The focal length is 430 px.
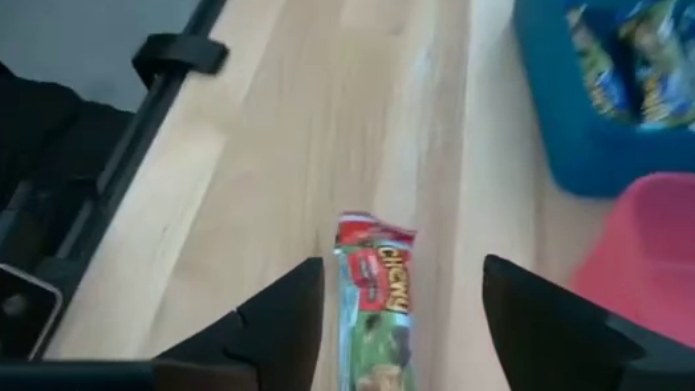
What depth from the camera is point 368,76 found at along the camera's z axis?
295mm

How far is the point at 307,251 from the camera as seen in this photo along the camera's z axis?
8.94 inches

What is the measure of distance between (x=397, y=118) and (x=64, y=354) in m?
0.218

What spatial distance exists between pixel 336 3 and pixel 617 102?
0.214m

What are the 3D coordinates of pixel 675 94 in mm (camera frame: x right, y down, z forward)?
(190, -58, 240)

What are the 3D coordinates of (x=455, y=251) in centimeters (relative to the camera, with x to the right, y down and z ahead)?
(5.7, 2.9, 22.5)

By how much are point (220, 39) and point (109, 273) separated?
184 mm

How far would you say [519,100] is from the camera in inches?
11.01

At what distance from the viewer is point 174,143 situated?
0.883 ft

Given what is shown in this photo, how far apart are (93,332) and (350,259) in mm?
129

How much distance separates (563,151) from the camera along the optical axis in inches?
8.83

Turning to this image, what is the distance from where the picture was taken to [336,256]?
22.5 centimetres

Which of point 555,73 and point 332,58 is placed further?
point 332,58

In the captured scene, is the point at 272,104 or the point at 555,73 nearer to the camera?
the point at 555,73

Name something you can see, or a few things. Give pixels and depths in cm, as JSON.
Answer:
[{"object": "bar", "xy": [378, 337], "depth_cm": 18.2}]

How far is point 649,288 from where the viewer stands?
212 millimetres

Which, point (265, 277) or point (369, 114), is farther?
point (369, 114)

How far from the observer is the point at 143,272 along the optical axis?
22.4cm
